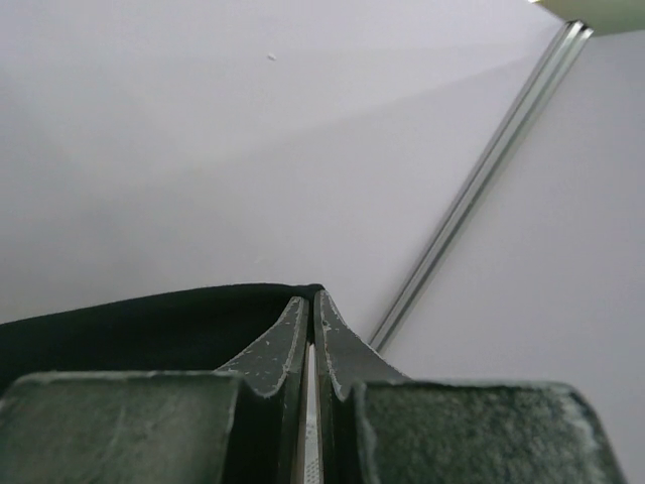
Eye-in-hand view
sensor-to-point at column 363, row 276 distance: 747 mm
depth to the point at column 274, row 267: 730 mm
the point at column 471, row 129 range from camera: 644 mm
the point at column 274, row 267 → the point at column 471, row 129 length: 413 mm
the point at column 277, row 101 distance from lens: 610 mm
